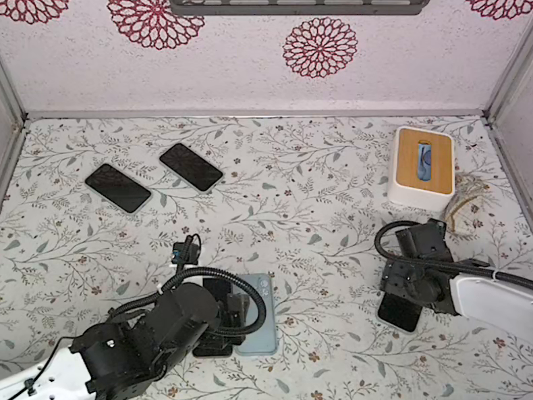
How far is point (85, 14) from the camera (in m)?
1.064
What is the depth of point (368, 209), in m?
1.072
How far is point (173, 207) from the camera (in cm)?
106.5
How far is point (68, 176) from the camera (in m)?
1.114
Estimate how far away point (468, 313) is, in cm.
64.4
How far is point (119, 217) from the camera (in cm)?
105.0
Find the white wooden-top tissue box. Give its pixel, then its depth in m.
(424, 160), 1.109 m
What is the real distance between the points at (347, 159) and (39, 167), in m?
0.704
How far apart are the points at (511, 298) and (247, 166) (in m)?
0.657
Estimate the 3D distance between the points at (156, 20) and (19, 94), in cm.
41.1
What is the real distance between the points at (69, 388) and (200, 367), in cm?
38.1
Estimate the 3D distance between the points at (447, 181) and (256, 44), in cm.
50.7
